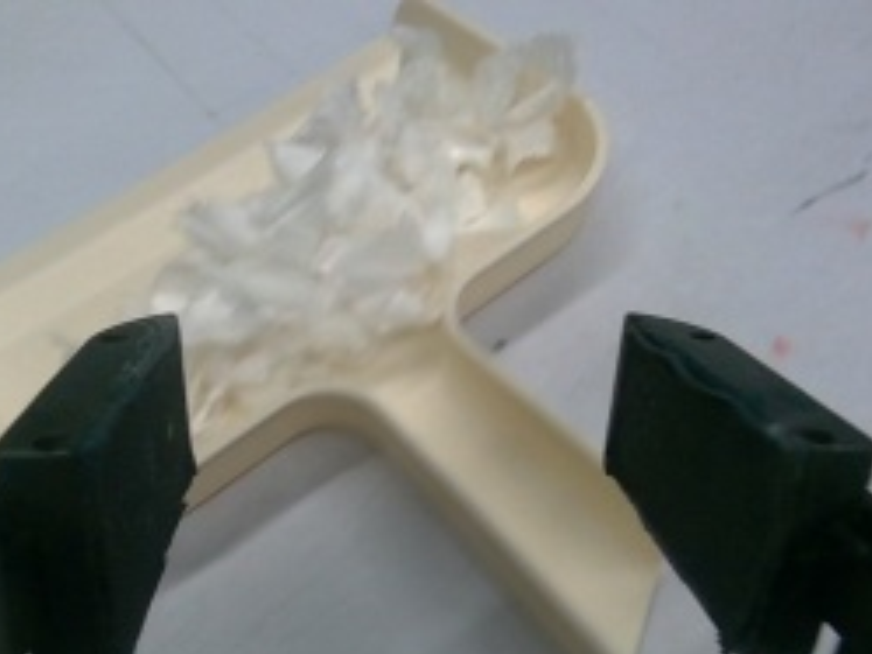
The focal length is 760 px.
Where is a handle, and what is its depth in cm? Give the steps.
Location: (523, 491)
Edges: (400, 352), (643, 628)
Apparent size = sqrt((643 - 400)^2 + (628 - 352)^2) = 368 px
Actual size ≈ 7.9 cm
Depth = focal length * actual size / apparent size = 760 * 7.9 / 368 = 16.3 cm
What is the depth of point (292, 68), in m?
0.242
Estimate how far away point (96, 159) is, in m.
0.230
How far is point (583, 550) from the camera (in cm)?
15.4
